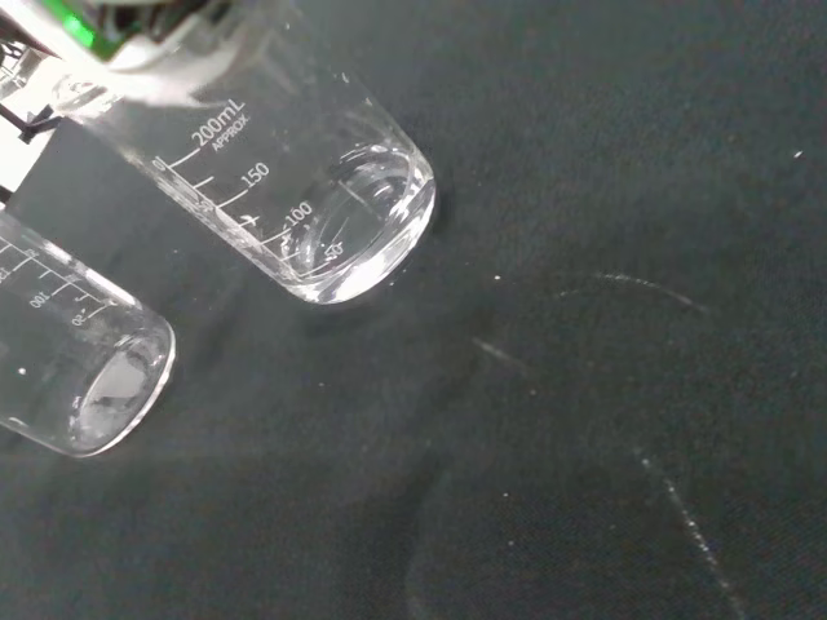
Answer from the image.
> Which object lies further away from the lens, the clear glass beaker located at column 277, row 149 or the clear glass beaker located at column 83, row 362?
The clear glass beaker located at column 83, row 362.
